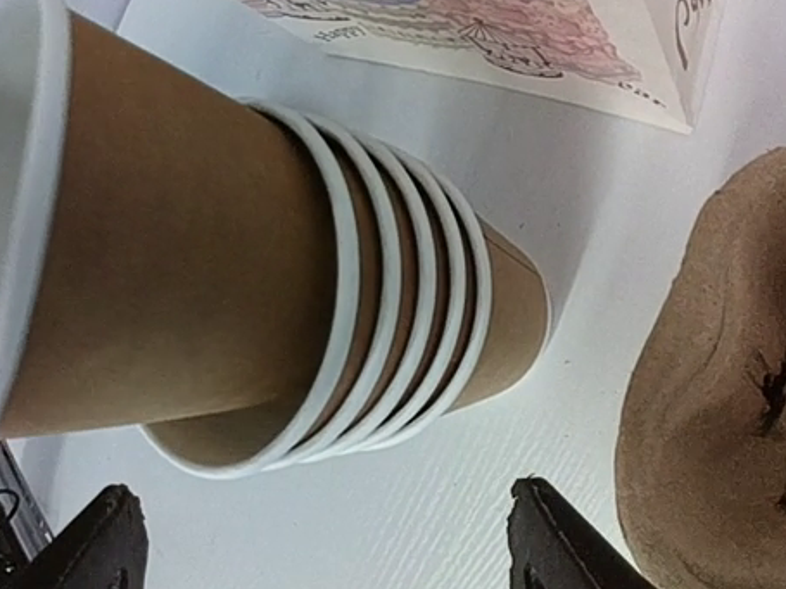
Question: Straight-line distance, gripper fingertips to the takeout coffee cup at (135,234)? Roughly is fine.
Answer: 6 cm

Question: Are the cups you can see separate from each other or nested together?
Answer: Nested together in a stack

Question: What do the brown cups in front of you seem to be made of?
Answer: They seem to be made of paper or thin card.

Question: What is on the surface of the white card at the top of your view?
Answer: It has a pink and reddish drawing with dark outlines and some handwritten-style lettering.

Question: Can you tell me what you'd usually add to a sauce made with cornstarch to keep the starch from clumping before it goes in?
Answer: Cold water, mixed into a slurry

